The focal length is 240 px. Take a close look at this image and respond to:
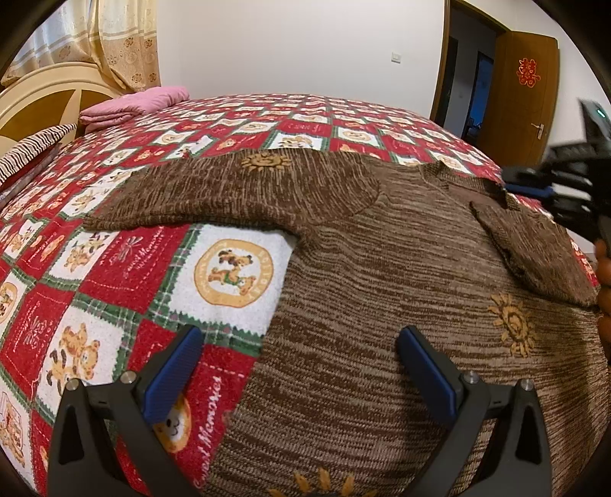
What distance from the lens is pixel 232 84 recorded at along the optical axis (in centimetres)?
155.6

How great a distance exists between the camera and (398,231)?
0.17m

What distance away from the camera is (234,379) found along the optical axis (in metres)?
0.09

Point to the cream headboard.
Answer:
(49, 91)

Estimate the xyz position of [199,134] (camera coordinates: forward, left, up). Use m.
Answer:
(0.398, 0.202, 0.258)

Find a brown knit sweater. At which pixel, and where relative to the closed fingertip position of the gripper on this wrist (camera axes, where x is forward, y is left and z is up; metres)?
[382, 267], offset (0.013, -0.054, 0.030)

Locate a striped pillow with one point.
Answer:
(30,149)

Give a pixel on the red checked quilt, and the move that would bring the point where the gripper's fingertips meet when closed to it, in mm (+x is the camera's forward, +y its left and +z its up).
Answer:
(114, 267), offset (3, 135, 29)

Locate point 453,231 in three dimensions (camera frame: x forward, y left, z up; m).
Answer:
(0.181, -0.142, 0.026)

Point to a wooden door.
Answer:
[527, 99]

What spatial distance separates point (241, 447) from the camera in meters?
0.07

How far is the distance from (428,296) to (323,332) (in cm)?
7.1

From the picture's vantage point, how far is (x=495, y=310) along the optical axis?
11.7 cm

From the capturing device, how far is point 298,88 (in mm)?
1623

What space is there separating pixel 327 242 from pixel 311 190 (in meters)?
0.08

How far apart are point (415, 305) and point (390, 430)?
0.238ft

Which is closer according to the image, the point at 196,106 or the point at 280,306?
the point at 280,306

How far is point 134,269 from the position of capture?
13.3cm

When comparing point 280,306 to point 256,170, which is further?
point 256,170

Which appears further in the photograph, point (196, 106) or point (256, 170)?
point (196, 106)

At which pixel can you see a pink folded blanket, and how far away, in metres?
[133,105], 0.708 metres

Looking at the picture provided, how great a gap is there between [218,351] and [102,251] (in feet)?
0.48

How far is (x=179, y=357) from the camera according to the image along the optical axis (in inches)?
3.13
